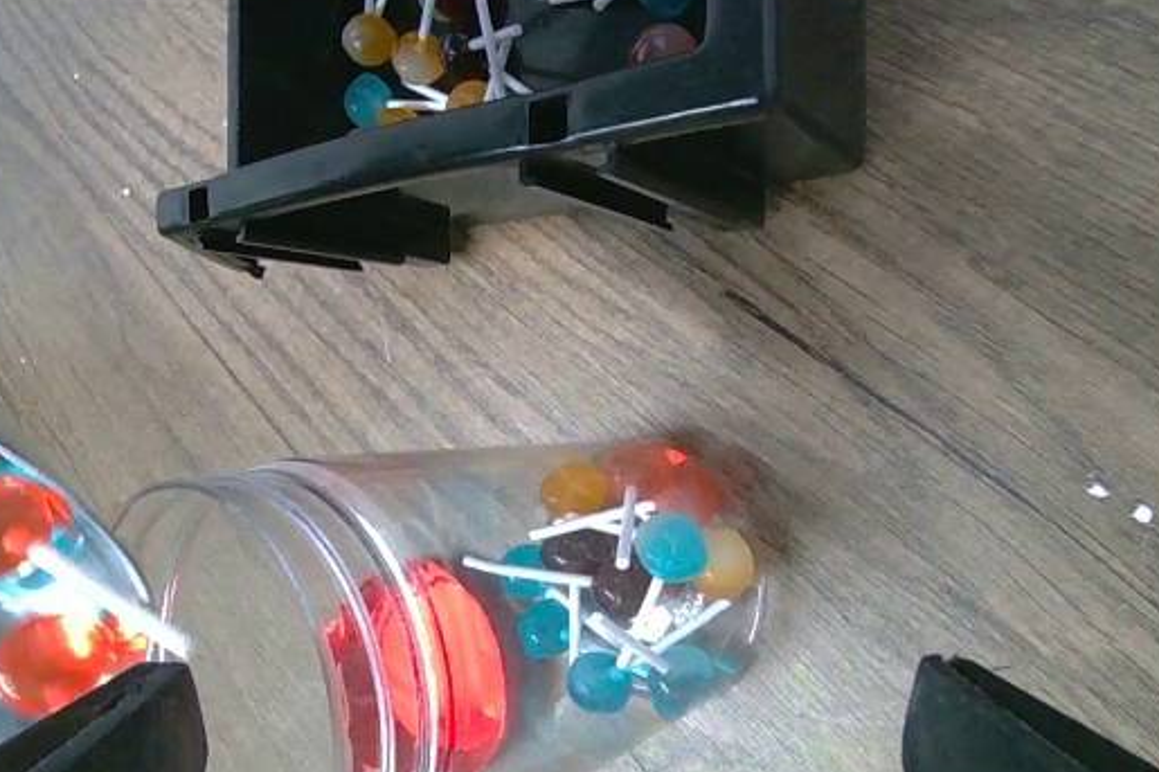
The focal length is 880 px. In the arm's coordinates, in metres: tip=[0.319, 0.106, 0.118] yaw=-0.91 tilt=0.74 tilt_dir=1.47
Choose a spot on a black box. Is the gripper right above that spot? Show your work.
Black box: at (559, 154)
Where the gripper would land: (834, 580)
Offset right in the picture: about -0.018 m
Offset up in the picture: about 0.073 m
Picture right, in the arm's axes = (cos(yaw), sin(yaw)) = (cos(-0.91), sin(-0.91)) = (0.614, -0.790)
Picture up, in the arm's axes = (-sin(yaw), cos(yaw)) = (0.790, 0.614)
Move = offset right * picture right + offset up * picture up = -0.018 * (0.614, -0.790) + 0.073 * (0.790, 0.614) = (0.047, 0.059) m
Target = tip + move = (0.319, 0.106) + (0.047, 0.059) = (0.366, 0.165) m
Length of the move = sqrt(0.047^2 + 0.059^2) = 0.075 m
Lined up (within 0.02 m)? 0.075 >= 0.02, so no
